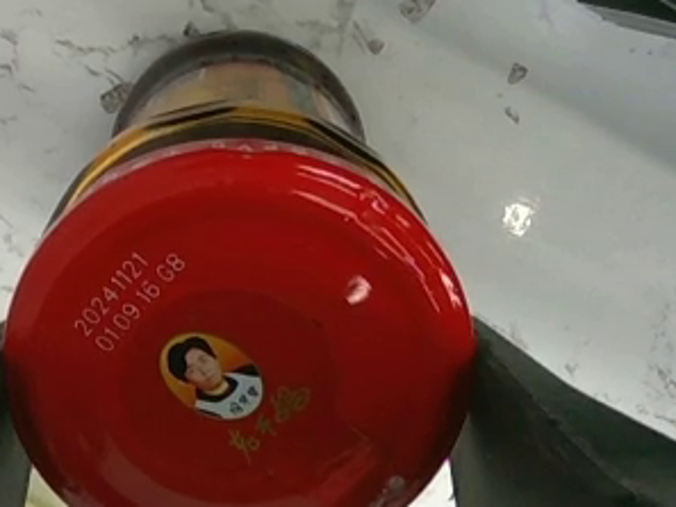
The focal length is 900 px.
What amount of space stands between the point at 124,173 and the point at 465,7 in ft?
0.503

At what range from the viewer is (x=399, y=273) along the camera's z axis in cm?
11.9

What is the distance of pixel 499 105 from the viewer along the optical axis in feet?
0.829

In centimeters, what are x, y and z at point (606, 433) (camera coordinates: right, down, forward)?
(2.8, 1.9, 9.6)

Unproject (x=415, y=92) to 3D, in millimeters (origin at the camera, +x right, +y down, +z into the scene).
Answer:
(21, -45, 249)

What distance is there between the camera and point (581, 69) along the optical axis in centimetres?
25.2

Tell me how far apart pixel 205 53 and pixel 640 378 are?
169 millimetres

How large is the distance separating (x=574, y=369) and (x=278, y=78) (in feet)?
0.477

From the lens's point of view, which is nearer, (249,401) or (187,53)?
(249,401)

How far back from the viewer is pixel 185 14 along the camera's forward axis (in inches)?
9.22

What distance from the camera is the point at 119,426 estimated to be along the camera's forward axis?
122 millimetres

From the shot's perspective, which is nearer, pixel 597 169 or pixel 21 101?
pixel 21 101

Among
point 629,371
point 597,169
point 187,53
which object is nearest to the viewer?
point 187,53

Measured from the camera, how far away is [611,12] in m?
0.226

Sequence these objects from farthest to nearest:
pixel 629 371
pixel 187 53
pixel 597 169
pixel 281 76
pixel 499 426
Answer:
pixel 629 371 → pixel 597 169 → pixel 187 53 → pixel 281 76 → pixel 499 426

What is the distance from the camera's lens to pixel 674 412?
296 mm

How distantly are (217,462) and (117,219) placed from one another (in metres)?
0.038

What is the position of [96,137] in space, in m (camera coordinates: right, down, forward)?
(-0.067, -0.032, 0.243)

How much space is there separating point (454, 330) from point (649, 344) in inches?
7.15

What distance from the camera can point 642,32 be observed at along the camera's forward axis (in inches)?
9.84

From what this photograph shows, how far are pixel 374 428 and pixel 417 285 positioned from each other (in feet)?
0.072

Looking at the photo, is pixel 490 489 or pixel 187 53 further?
pixel 187 53

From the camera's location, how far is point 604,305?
27.9 cm
